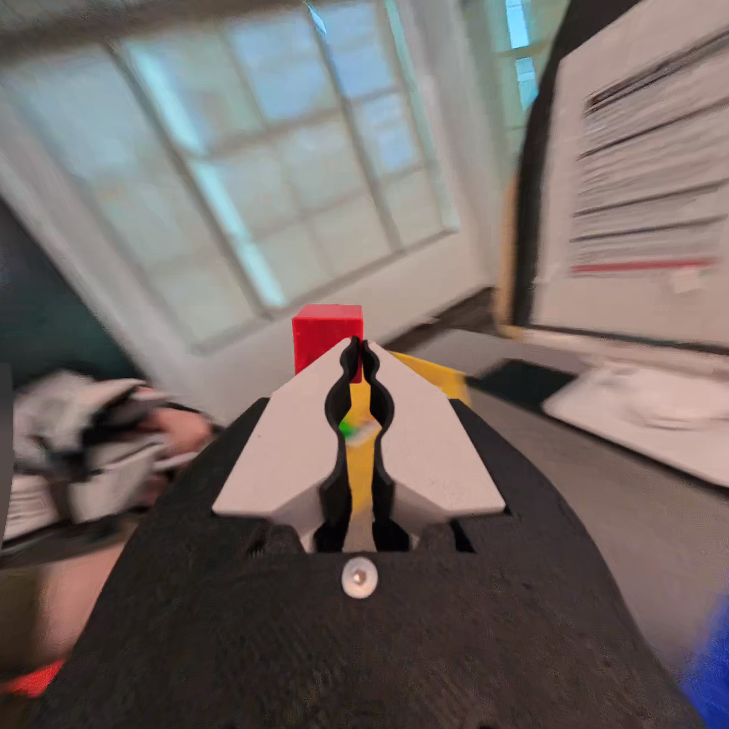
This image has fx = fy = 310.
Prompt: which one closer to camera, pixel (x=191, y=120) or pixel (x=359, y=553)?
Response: Pixel (x=359, y=553) is in front.

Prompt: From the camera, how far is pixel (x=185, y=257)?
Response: Approximately 2.57 m.

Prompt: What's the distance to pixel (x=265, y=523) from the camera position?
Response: Approximately 0.06 m.

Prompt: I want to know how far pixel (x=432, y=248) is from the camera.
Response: Depth: 3.28 m.

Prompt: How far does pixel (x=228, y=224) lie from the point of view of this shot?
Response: I'd estimate 2.63 m.

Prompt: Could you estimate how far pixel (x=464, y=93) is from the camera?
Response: Pixel (x=464, y=93) sits about 2.69 m away.

